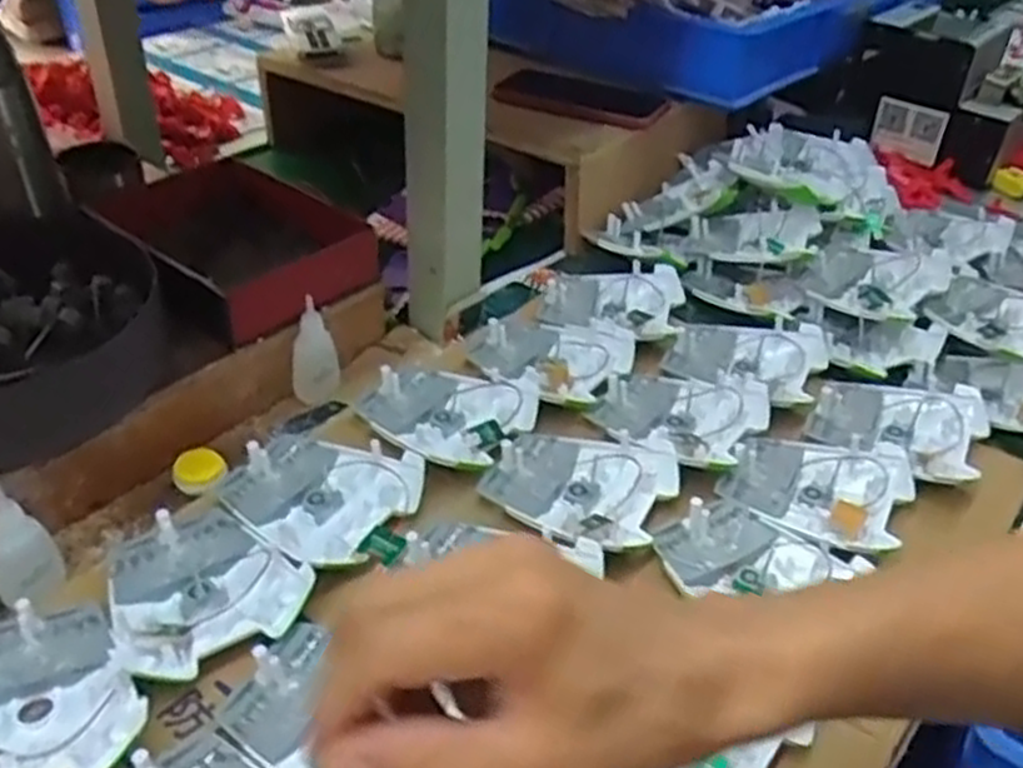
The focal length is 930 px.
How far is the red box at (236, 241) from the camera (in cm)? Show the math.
Edge pixels: (96, 206), (378, 276)
Real size ~ 21.2 cm
Size in the image = sqrt((378 - 96)**2 + (276 - 206)**2) = 291 px
Depth = focal length * real size / size in the image = 930 * 21.2 / 291 = 67.8 cm
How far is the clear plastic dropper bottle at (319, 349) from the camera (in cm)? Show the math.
Edge pixels: (309, 294), (312, 405)
Real size ~ 7.8 cm
Size in the image = sqrt((312 - 309)**2 + (405 - 294)**2) = 111 px
Depth = focal length * real size / size in the image = 930 * 7.8 / 111 = 65.4 cm
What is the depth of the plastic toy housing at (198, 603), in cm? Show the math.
Edge pixels: (108, 582), (315, 582)
Real size ~ 11.2 cm
Size in the image = 315 - 108 = 207 px
Depth = focal length * real size / size in the image = 930 * 11.2 / 207 = 50.3 cm
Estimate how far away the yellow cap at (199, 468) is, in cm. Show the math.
Edge pixels: (176, 487), (218, 452)
Real size ~ 3.5 cm
Size in the image = sqrt((218 - 176)**2 + (487 - 452)**2) = 55 px
Depth = focal length * real size / size in the image = 930 * 3.5 / 55 = 59.2 cm
